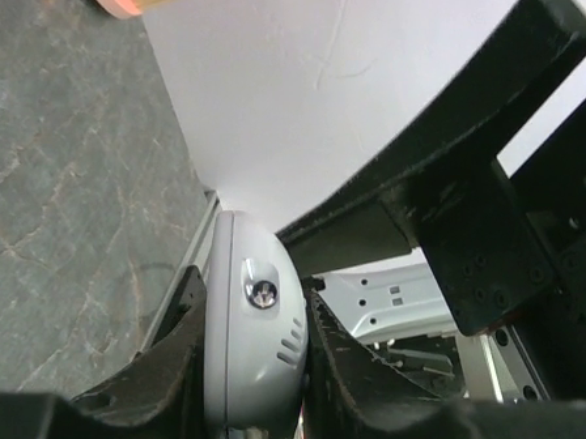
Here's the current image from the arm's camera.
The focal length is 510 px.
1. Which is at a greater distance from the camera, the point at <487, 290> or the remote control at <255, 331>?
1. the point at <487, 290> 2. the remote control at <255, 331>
1.
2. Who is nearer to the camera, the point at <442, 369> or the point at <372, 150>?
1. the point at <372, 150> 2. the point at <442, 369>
1.
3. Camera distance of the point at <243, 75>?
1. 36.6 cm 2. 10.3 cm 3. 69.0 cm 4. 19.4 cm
3.
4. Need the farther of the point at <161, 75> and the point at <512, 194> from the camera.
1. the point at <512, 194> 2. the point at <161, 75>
2.
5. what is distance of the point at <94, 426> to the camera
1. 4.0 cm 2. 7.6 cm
1.
